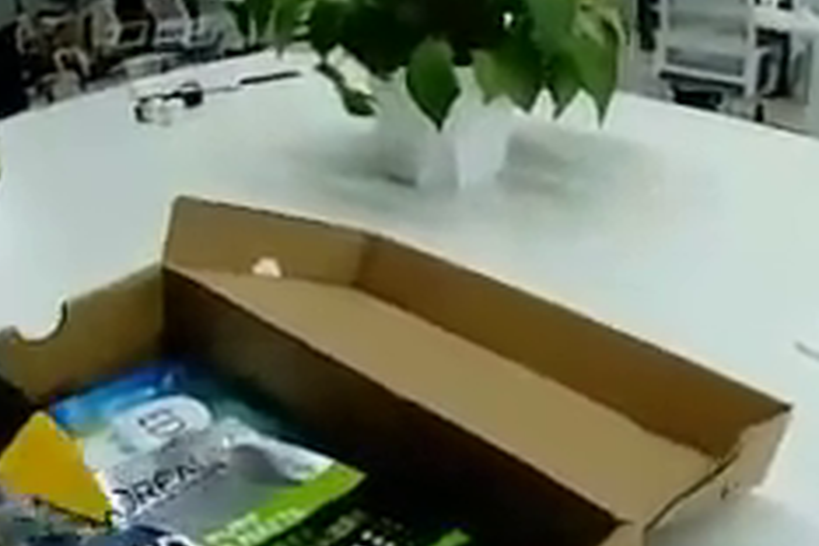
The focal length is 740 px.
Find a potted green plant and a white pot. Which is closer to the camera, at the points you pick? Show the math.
Potted green plant: pixel (449, 15), depth ≈ 60.1 cm
White pot: pixel (449, 155), depth ≈ 71.3 cm
Compare the depths: 60.1 < 71.3
Closer to the camera: potted green plant
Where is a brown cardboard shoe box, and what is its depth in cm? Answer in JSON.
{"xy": [390, 383], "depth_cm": 27.7}
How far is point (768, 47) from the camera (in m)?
2.80
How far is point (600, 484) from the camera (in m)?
0.23
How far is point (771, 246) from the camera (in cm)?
57.8
